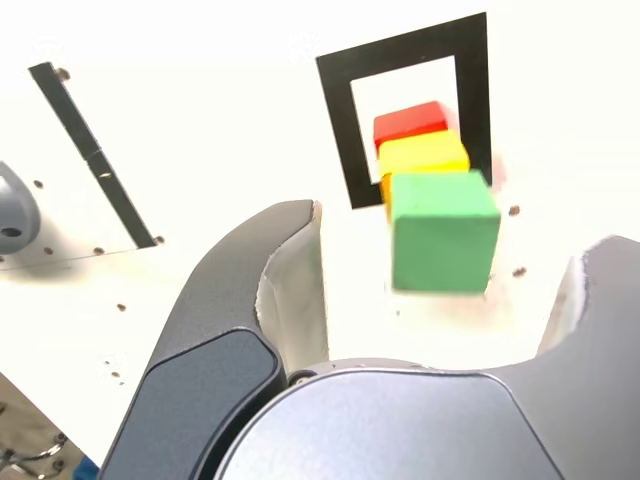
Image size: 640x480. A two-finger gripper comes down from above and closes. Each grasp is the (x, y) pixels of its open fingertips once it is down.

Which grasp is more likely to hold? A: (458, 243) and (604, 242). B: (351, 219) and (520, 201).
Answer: B

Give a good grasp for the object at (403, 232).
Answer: [[363, 218], [506, 213]]

